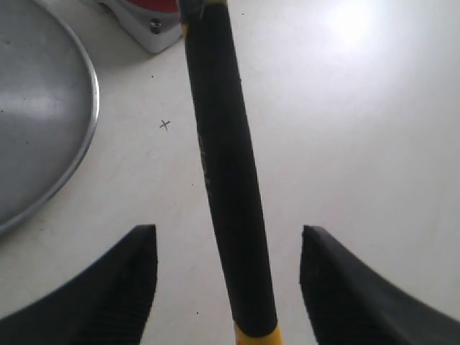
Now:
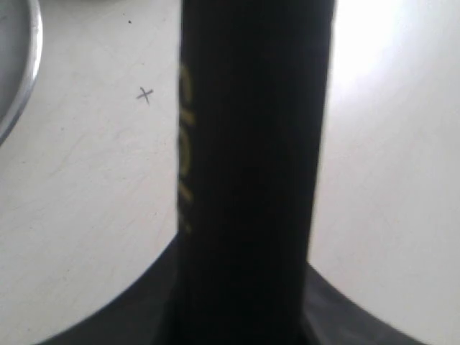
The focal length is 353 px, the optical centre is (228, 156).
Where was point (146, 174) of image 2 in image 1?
[167, 176]
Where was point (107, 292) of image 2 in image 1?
hidden
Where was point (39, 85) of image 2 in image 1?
[99, 125]
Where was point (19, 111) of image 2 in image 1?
[89, 141]
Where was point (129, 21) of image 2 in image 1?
[152, 76]
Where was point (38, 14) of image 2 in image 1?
[96, 82]
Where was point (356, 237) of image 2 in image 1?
[327, 215]
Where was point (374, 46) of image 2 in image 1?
[342, 69]
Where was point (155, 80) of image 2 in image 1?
[171, 114]
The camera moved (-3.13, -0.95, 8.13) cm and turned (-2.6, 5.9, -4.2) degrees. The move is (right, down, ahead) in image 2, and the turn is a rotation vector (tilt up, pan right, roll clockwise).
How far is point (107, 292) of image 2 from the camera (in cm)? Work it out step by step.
Same point in image 1: hidden, so can't triangulate
Depth ~ 14.8 cm
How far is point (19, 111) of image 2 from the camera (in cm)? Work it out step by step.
Same point in image 1: (89, 141)
Lens distortion: small
Without the rotation = (89, 141) rotated by (2.6, -5.9, 4.2) degrees = (47, 112)
Disparity in x = 47 - 19 = 28 px
Pixels from centre = 47 - 228 = -181 px
Depth = (focal length * move right - pixels from centre * move ahead) / disparity = (353 * (-3.13) - (-181) * 8.13) / 28 = (-1104.89 - (-1471.53)) / 28 = 366.64 / 28 = 13.1 cm
